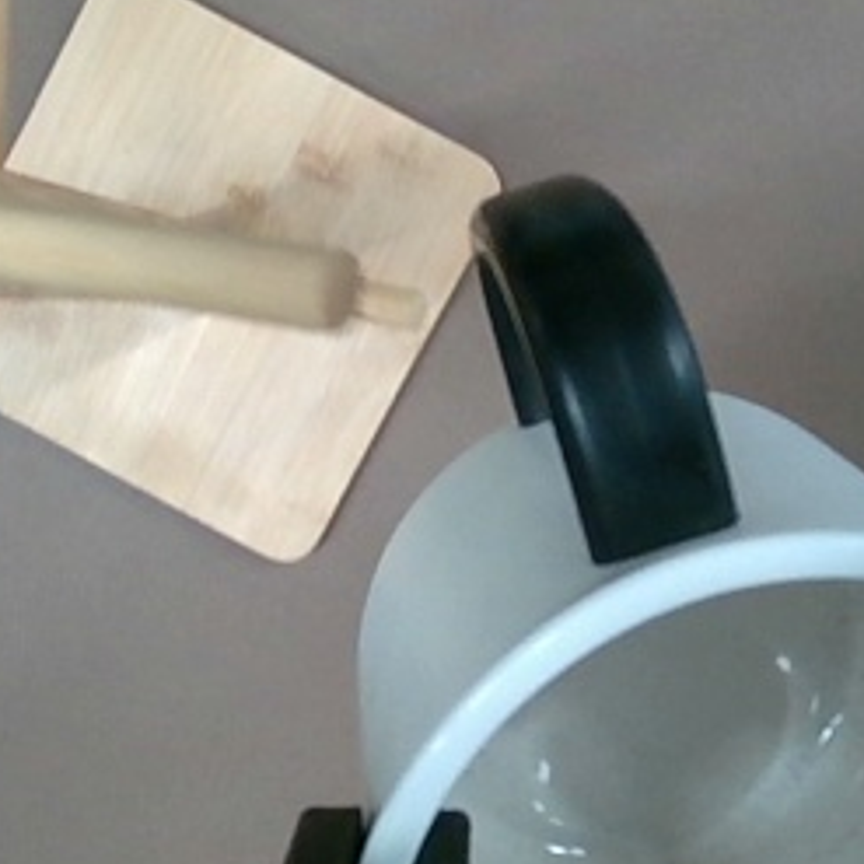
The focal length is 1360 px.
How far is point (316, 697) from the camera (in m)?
0.502
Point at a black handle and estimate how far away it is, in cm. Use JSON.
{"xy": [596, 344], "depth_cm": 13.8}
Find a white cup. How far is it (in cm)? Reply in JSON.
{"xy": [806, 757], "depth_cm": 22.5}
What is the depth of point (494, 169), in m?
0.479
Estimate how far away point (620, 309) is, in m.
0.139
